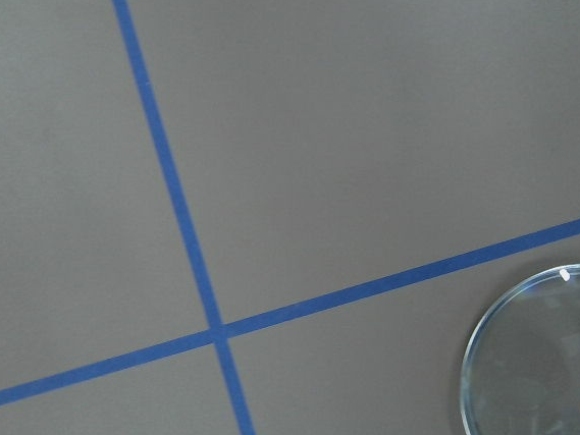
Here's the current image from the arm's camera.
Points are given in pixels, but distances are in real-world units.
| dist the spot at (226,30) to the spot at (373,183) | 0.154 m |
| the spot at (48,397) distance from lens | 0.342 m |
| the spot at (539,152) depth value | 0.331 m |
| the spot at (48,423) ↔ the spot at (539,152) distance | 0.399 m |
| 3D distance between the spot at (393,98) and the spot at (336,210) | 0.090 m |
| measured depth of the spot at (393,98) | 0.336 m |
